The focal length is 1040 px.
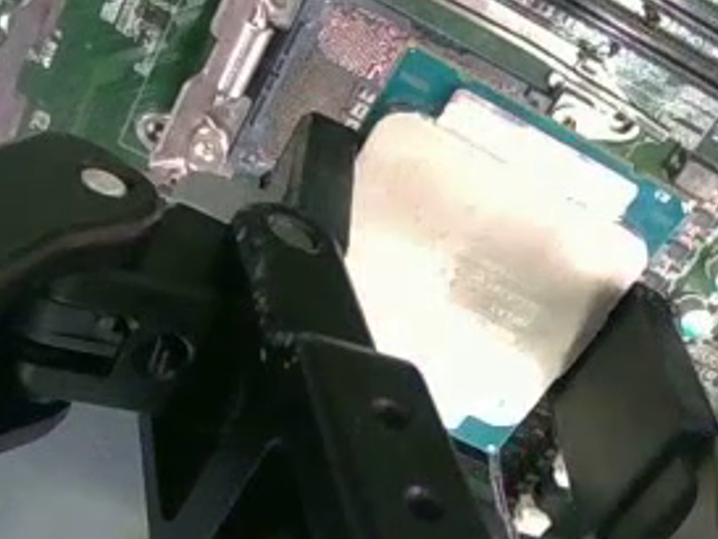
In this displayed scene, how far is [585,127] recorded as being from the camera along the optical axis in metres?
0.24

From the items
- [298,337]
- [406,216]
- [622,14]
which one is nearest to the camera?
[298,337]

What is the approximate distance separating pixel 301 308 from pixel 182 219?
0.97 inches

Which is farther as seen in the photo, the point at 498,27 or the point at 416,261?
the point at 498,27

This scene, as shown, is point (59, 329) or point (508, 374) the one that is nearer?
point (59, 329)

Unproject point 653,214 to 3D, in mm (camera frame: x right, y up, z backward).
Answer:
(40, 8, -140)

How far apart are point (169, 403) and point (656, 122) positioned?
16.4cm

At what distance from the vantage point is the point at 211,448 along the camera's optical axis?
0.335 feet

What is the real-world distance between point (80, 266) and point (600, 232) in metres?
0.07

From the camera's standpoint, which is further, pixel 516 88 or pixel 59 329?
pixel 516 88

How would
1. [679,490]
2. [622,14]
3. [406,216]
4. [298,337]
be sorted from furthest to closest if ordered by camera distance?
[622,14]
[406,216]
[679,490]
[298,337]

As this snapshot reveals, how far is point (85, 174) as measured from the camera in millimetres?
105

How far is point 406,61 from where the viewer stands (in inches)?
5.28

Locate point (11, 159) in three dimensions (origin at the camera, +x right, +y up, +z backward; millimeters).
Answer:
(-34, 11, -103)

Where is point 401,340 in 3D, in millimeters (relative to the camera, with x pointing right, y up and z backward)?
(6, -10, -146)

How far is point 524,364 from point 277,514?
0.231 ft

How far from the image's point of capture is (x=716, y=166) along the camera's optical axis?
244 mm

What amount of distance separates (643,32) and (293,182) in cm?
12.5

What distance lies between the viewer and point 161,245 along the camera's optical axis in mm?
111

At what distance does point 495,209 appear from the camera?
14.2 centimetres

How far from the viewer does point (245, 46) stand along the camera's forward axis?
0.23 meters

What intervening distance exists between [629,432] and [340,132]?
5.5cm

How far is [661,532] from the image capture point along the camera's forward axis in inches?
4.62
